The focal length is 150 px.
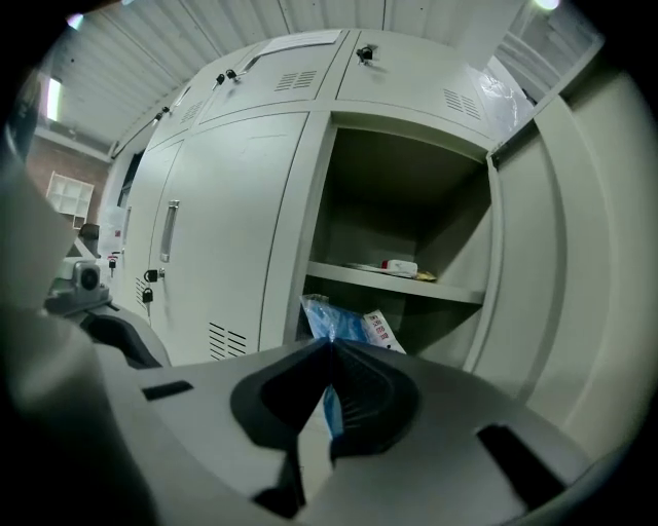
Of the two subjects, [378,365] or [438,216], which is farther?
[438,216]

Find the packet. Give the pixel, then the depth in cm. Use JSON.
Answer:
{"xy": [348, 321], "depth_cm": 12.8}

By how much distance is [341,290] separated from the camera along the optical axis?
22.46 inches

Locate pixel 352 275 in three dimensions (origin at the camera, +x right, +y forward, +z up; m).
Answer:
(0.028, 0.212, -0.018)

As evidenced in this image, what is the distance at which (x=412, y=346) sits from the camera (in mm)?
401

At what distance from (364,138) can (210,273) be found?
29.9 cm

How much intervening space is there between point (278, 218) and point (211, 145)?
0.683 feet

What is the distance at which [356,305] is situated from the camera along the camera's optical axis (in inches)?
22.22

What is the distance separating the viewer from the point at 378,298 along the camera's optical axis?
0.55 meters

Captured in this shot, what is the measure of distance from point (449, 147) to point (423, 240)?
0.37 metres

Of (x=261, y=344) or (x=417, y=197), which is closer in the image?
(x=261, y=344)

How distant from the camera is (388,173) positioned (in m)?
0.29

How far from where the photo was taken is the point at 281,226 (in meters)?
0.17

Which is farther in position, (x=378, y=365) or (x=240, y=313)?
(x=240, y=313)

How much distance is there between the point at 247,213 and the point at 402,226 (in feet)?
1.74

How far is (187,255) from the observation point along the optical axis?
0.18 metres

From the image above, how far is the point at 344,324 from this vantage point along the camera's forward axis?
4.94 inches

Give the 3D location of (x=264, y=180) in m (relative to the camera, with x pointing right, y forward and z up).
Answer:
(-0.083, 0.171, 0.102)
